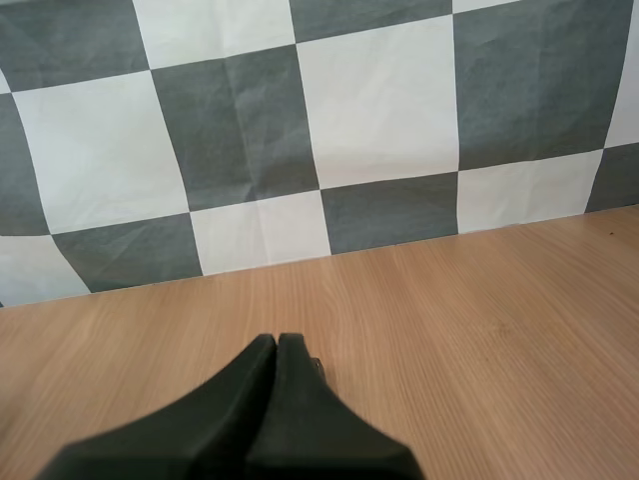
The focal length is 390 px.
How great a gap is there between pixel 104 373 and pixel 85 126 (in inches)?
10.25

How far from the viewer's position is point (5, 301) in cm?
49.6

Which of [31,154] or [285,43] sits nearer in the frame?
[285,43]

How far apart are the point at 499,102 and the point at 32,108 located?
1.611 ft

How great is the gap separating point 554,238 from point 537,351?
0.600 feet

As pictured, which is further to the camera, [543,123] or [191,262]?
[191,262]

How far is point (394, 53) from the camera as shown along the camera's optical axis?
1.256 feet

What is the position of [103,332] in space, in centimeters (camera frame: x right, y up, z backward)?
(-22.1, -8.9, -38.7)

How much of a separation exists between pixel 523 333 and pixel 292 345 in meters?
0.273

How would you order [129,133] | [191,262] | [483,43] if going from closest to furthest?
1. [483,43]
2. [129,133]
3. [191,262]

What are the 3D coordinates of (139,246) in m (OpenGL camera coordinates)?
(-0.217, -0.003, -0.457)

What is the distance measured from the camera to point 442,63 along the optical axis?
38.4 centimetres

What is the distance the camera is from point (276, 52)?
38.9 cm

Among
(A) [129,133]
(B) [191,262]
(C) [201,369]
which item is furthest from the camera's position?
(B) [191,262]

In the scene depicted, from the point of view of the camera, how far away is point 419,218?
457 millimetres

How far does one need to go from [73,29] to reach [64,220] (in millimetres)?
203

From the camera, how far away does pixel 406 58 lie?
38.4 centimetres

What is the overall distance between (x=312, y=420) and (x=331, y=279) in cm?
35.5

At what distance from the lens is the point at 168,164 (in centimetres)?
43.2

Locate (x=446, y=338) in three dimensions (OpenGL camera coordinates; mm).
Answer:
(104, -79, -322)

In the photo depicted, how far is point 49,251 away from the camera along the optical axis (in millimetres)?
457

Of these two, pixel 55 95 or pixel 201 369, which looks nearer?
pixel 201 369

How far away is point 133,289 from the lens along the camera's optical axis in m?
0.450
